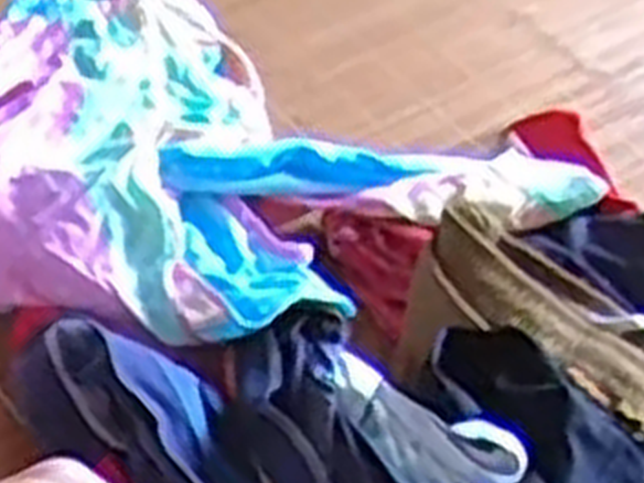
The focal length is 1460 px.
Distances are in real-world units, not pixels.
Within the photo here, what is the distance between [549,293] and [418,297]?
97mm

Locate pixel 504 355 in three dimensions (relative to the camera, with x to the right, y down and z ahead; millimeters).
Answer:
(121, 77, 991)

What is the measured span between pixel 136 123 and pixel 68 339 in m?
0.26

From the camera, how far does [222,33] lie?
1331mm

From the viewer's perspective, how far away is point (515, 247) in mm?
1116

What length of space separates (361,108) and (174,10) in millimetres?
195

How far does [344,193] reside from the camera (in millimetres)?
1148

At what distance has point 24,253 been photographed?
1.01 m

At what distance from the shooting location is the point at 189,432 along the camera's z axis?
0.96 meters

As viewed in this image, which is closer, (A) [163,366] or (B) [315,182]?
(A) [163,366]

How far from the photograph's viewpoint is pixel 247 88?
1.29 metres

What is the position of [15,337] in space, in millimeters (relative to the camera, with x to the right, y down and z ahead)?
(-215, 67, 1008)

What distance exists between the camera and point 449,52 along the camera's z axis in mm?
1397

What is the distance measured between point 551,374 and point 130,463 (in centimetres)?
28.1

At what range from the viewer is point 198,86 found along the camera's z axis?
125.1 cm

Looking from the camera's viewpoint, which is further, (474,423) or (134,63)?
(134,63)

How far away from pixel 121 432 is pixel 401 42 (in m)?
0.56

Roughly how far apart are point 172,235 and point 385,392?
0.19 metres

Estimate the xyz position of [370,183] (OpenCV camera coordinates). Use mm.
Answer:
(37, -44, 1155)

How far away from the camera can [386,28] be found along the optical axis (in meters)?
1.38
